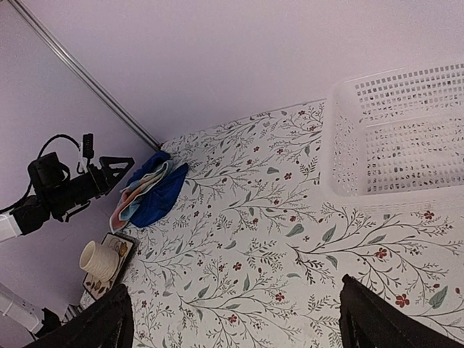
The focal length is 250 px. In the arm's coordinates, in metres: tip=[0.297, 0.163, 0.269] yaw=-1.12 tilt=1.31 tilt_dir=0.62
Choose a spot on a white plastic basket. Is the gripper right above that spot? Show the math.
White plastic basket: at (392, 155)
Spot straight below the gripper: (349, 337)
Offset right in the image ≈ 0.159 m
Offset up in the image ≈ 0.250 m
Image right, in the arm's axes = (cos(yaw), sin(yaw)) = (cos(-1.12), sin(-1.12)) = (0.436, -0.900)
Image up, in the arm's axes = (-sin(yaw), cos(yaw)) = (0.900, 0.436)
Move = offset right × image right + offset up × image up = 0.159 × (0.436, -0.900) + 0.250 × (0.900, 0.436) = (0.294, -0.034) m
Goal = tip + move = (0.297, 0.163) + (0.294, -0.034) = (0.591, 0.129) m
Length of the move = √(0.294² + (-0.034)²) = 0.296 m
Lined up (within 0.02 m)? 0.296 ≥ 0.02, so no
